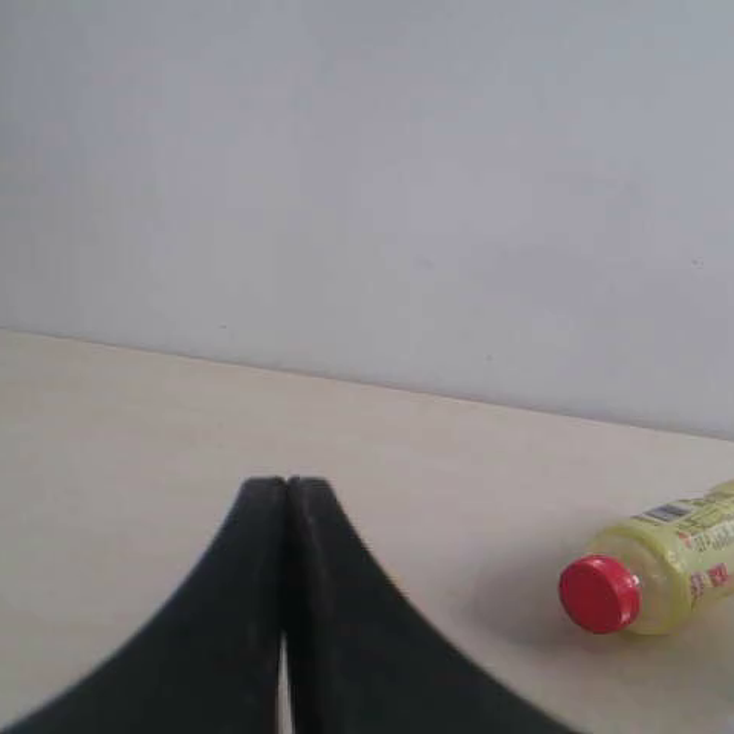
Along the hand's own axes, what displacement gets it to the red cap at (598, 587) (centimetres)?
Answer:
Measured from the fingertips in the gripper frame, the red cap at (598, 587) lies 17.3 centimeters to the right, 20.9 centimeters down and 24.5 centimeters forward.
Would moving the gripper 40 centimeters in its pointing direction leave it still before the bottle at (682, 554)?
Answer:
no
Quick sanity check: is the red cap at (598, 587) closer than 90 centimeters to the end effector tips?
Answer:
yes
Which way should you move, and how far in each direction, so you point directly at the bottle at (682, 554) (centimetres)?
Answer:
The sideways and vertical offset from the gripper's axis to the bottle at (682, 554) is 22.7 centimeters to the right and 20.0 centimeters down.
